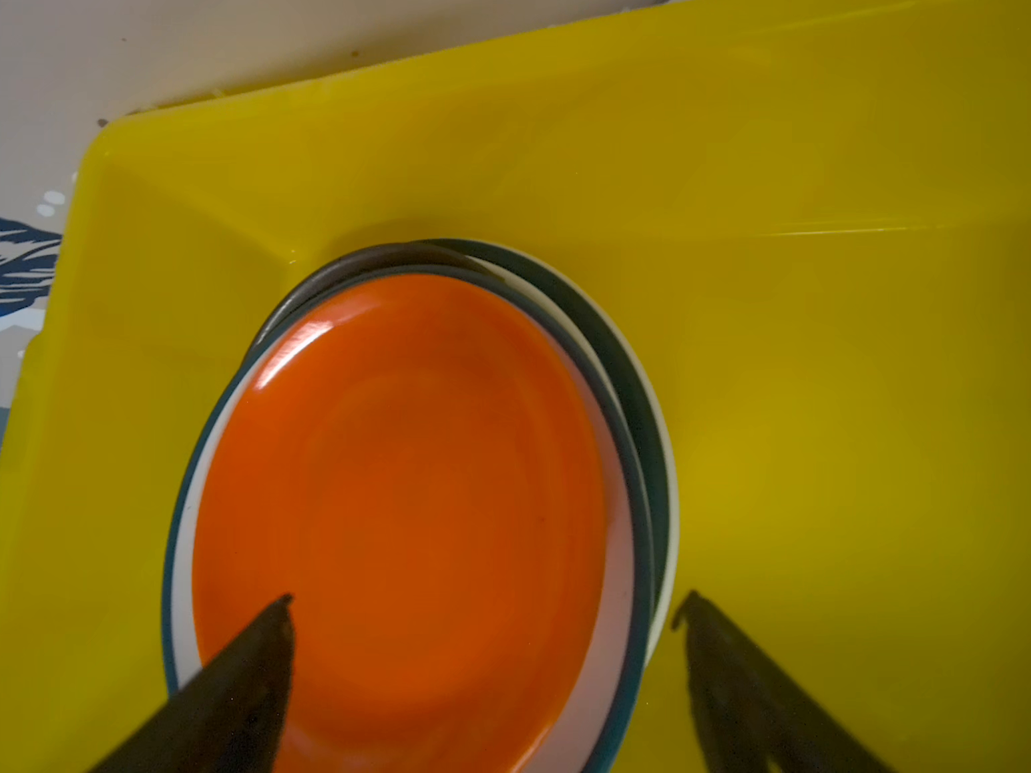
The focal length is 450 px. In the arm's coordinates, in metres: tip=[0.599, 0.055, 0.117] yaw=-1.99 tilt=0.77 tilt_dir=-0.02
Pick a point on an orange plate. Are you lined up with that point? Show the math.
Orange plate: at (406, 456)
Going straight down, the gripper lands at: (572, 560)
Gap right in the image ~ -0.046 m
Gap up in the image ~ 0.035 m
Image right, in the arm's axes = (cos(yaw), sin(yaw)) = (cos(-1.99), sin(-1.99)) = (-0.407, -0.913)
Image up, in the arm's axes = (-sin(yaw), cos(yaw)) = (0.913, -0.407)
Move = gap right * image right + gap up * image up = -0.046 * (-0.407, -0.913) + 0.035 * (0.913, -0.407) = (0.051, 0.028) m
New position = tip + move = (0.599, 0.055) + (0.051, 0.028) = (0.650, 0.083) m
Distance to move = sqrt(0.051**2 + 0.028**2) = 0.058 m
Lined up (within 0.02 m)? 0.058 >= 0.02, so no
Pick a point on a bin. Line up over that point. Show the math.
Bin: at (822, 179)
Going straight down, the gripper lands at: (572, 560)
Gap right in the image ~ 0.088 m
Gap up in the image ~ 0.114 m
Image right, in the arm's axes = (cos(yaw), sin(yaw)) = (cos(-1.99), sin(-1.99)) = (-0.407, -0.913)
Image up, in the arm's axes = (-sin(yaw), cos(yaw)) = (0.913, -0.407)
Move = gap right * image right + gap up * image up = 0.088 * (-0.407, -0.913) + 0.114 * (0.913, -0.407) = (0.068, -0.127) m
New position = tip + move = (0.599, 0.055) + (0.068, -0.127) = (0.667, -0.072) m
Distance to move = sqrt(0.068**2 + (-0.127)**2) = 0.144 m
Lined up before moving (within 0.02 m)? 0.144 >= 0.02, so no
